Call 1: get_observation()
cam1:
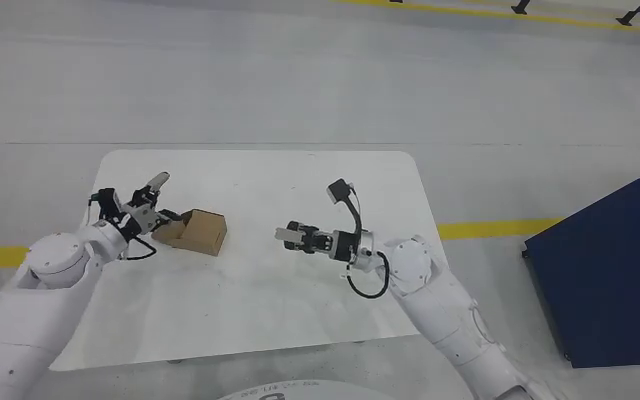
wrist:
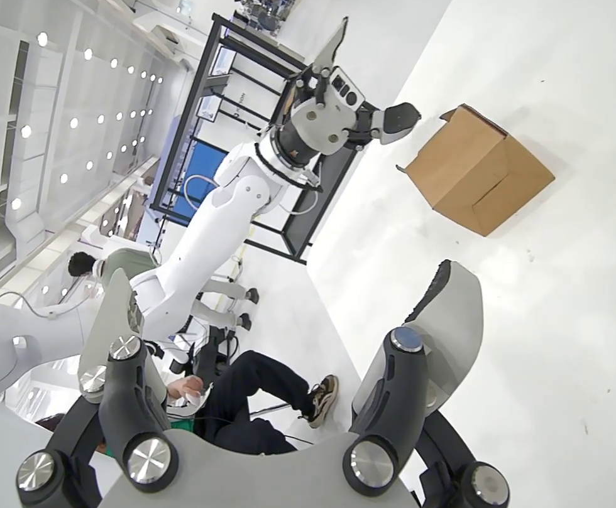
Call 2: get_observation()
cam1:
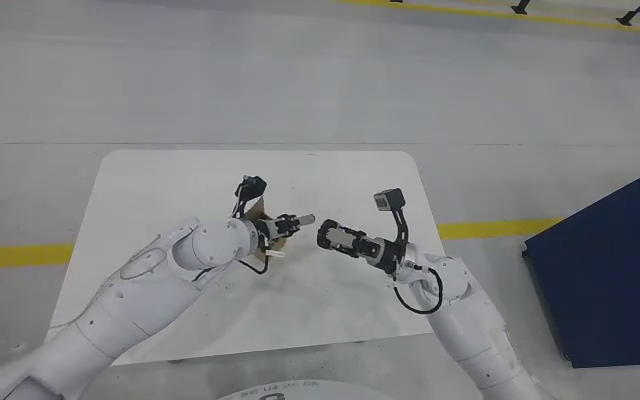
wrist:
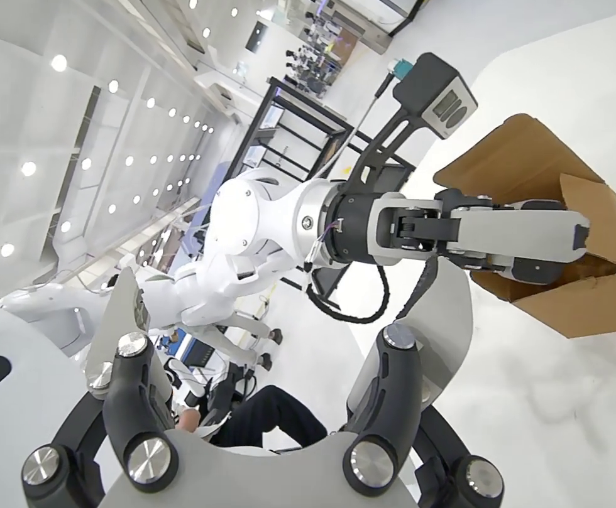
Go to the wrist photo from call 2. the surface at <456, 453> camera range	3 in.
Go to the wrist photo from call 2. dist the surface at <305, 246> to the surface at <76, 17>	178 in.
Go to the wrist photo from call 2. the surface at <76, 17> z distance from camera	116 in.
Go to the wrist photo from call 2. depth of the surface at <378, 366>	3 in.
